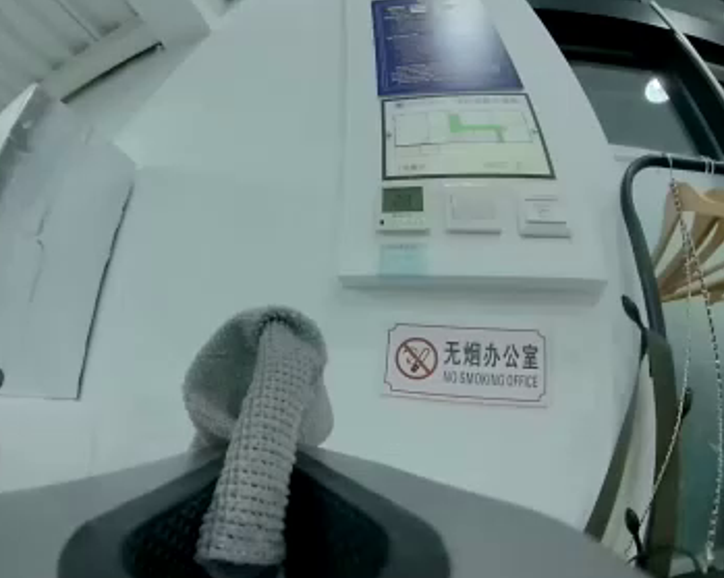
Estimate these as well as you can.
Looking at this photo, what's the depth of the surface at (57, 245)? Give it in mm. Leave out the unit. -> 464
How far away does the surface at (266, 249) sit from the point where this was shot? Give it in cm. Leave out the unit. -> 58.6
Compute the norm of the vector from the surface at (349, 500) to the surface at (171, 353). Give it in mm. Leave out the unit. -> 600
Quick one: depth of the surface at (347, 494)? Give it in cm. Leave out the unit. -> 7.5
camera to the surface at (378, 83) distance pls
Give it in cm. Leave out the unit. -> 62.5
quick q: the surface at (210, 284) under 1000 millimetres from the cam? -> yes
